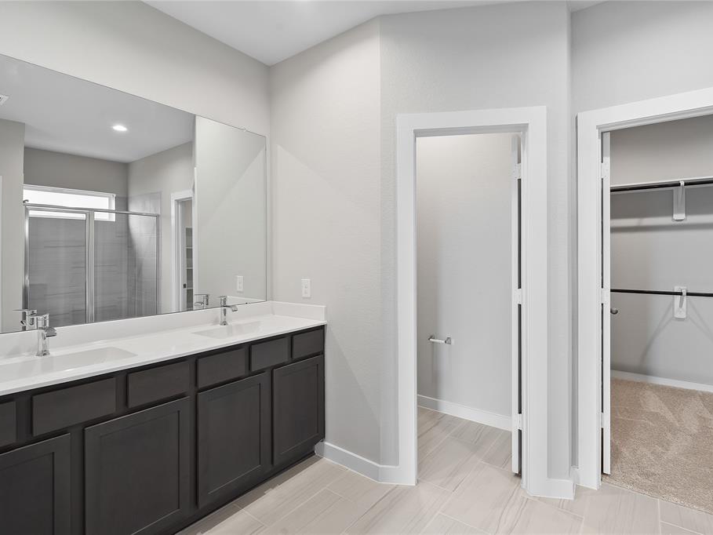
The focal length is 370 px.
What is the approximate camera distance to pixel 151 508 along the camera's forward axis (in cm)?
164

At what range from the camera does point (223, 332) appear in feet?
7.64

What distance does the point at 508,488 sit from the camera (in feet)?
7.08

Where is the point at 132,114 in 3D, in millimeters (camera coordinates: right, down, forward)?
(-1236, -849, 2074)

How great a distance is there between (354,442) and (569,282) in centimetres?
160

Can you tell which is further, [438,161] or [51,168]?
[438,161]

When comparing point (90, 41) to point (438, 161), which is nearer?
point (90, 41)

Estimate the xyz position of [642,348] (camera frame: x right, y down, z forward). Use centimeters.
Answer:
(290, 82, 378)

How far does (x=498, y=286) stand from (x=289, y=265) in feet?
5.19

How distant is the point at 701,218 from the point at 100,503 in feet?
15.9

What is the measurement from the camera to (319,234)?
250 cm

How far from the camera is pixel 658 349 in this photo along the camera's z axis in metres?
3.69

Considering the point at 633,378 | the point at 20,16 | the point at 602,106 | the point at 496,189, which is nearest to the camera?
the point at 20,16

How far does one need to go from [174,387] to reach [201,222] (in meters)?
1.10

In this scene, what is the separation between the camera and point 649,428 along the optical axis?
9.20ft

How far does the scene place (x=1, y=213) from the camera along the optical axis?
65.0 inches

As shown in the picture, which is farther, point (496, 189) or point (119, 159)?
point (496, 189)

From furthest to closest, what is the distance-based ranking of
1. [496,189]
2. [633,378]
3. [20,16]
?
[633,378] → [496,189] → [20,16]

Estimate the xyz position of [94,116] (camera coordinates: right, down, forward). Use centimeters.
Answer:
(-135, -78, 194)

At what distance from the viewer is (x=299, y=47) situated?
254 centimetres

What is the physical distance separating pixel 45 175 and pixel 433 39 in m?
2.14

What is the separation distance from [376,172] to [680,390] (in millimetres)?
3652

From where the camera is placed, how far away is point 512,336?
2.29 metres
